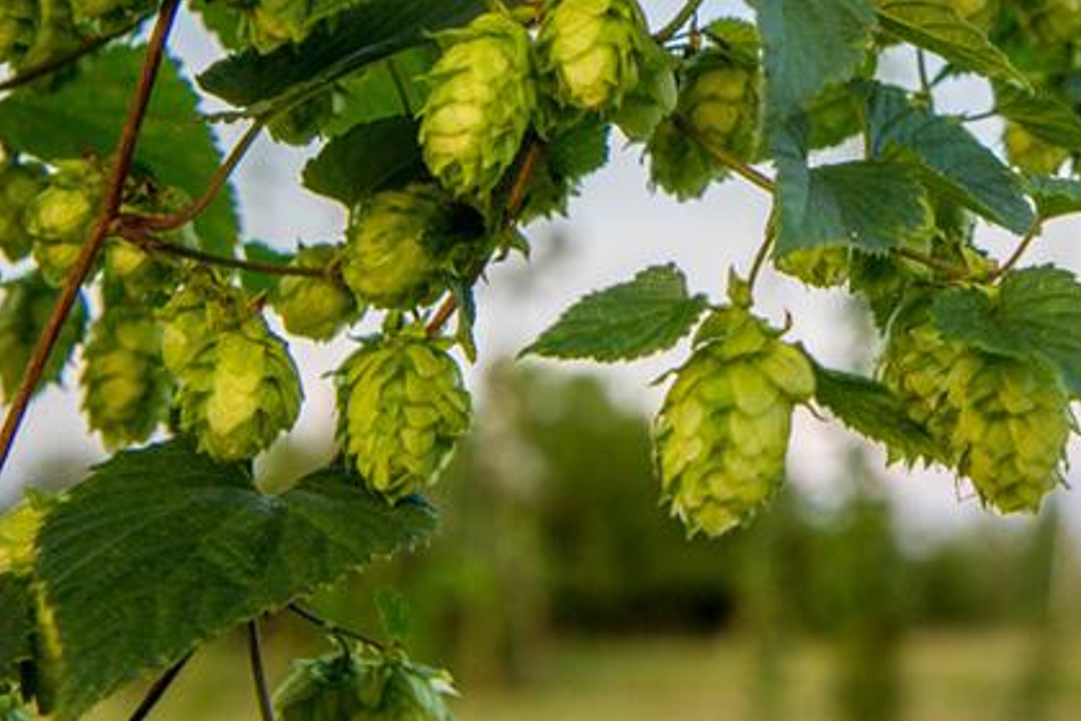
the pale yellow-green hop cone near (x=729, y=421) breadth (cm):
2
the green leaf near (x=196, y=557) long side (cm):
7
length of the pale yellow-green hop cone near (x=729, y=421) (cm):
4
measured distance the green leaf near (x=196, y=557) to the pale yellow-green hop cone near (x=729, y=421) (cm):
10
